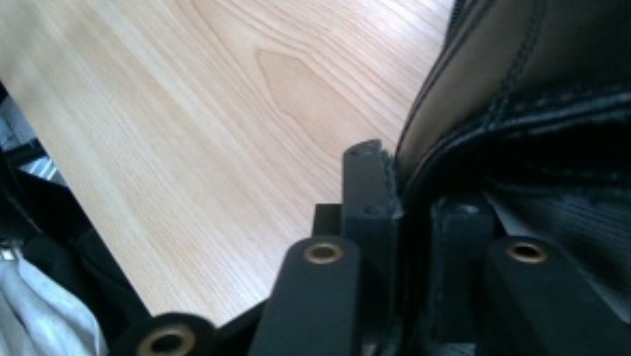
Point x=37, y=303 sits 261 mm from the camera.
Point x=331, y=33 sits 203 mm from the camera.
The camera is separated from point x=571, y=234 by 148 mm.
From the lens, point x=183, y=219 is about 229 mm away.
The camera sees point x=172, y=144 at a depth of 239 mm.
